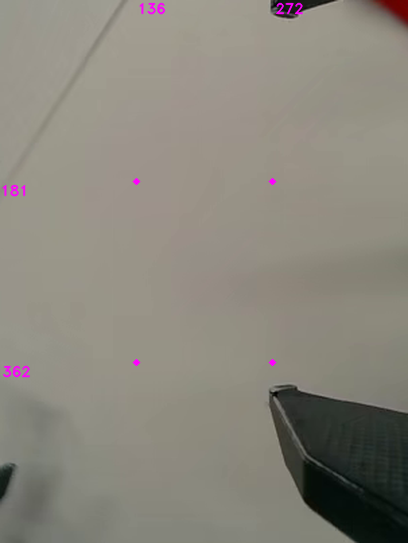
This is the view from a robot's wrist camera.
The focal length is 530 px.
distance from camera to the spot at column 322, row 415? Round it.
4 inches

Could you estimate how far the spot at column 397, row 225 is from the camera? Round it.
8 inches

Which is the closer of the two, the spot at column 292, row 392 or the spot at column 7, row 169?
the spot at column 292, row 392

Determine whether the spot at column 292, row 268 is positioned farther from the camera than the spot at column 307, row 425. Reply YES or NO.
YES

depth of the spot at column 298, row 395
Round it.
4 inches

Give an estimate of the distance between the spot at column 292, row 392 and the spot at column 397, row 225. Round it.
5 inches

